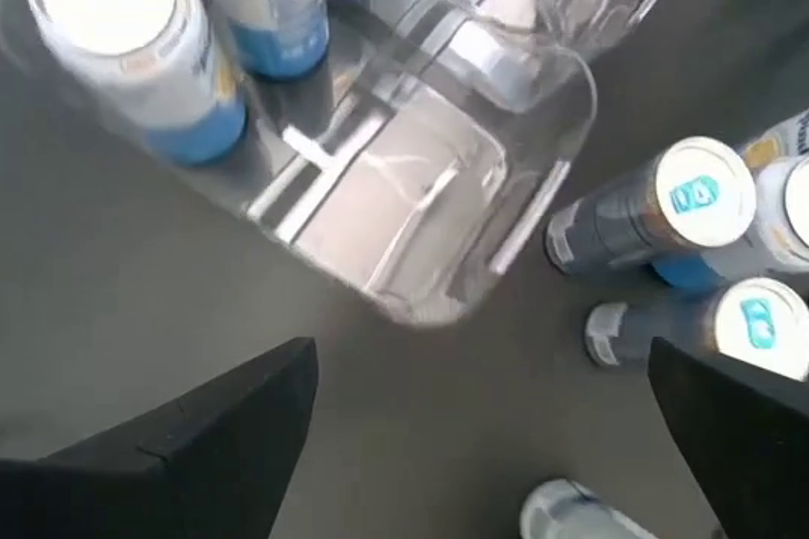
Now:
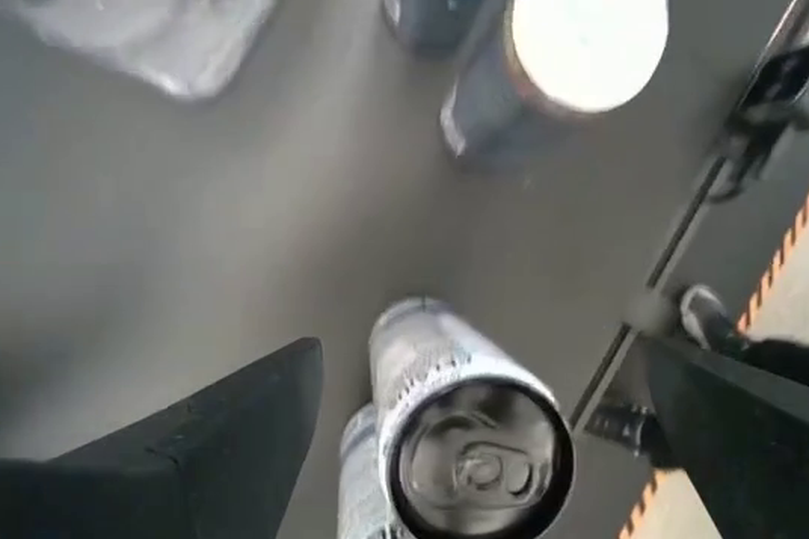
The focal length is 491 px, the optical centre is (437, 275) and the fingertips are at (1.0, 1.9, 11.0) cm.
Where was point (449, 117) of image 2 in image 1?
[604, 332]
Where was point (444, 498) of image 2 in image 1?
out of view
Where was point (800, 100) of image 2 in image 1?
out of view
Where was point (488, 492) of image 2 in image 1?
out of view
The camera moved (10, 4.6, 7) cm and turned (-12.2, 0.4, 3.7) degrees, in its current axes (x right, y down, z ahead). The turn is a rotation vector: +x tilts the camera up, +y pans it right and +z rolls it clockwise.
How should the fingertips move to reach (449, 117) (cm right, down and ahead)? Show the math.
Same point in image 1: (604, 332)
Lens distortion: small
Corrected for the turn = (604, 332) rotated by (12.2, -0.4, -3.7) degrees = (600, 216)
Disparity in x = 600 - 449 = 151 px
Pixels from centre = 600 - 437 = 163 px
Depth = (focal length · move right - pixels from centre · move ahead) / disparity = (491 · 10 - 163 · 7) / 151 = (4910 - 1141) / 151 = 3769 / 151 = 25.0 cm
Right of the camera = (x - centre x) · depth / focal length = (449 - 437) · 25.0 / 491 = 0.6 cm
Down from the camera = (y - centre y) · depth / focal length = (117 - 275) · 25.0 / 491 = -8.0 cm
Offset = (right, down, depth) - fingertips = (0.6, -8.0, 25.0) - (1.0, 1.9, 11.0) = (-0.4, -9.9, 14.0) cm
Between the fingers? no
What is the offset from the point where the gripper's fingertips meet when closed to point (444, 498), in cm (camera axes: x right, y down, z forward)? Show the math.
Same point in image 1: out of view, so can't triangulate
Depth by eye ≈ 12.1 cm
Right of the camera = (x - centre x) · depth / focal length = (444 - 437) · 12.1 / 491 = 0.2 cm
Down from the camera = (y - centre y) · depth / focal length = (498 - 275) · 12.1 / 491 = 5.5 cm
Offset = (right, down, depth) - fingertips = (0.2, 5.5, 12.1) - (1.0, 1.9, 11.0) = (-0.8, 3.6, 1.1) cm
Between the fingers? no
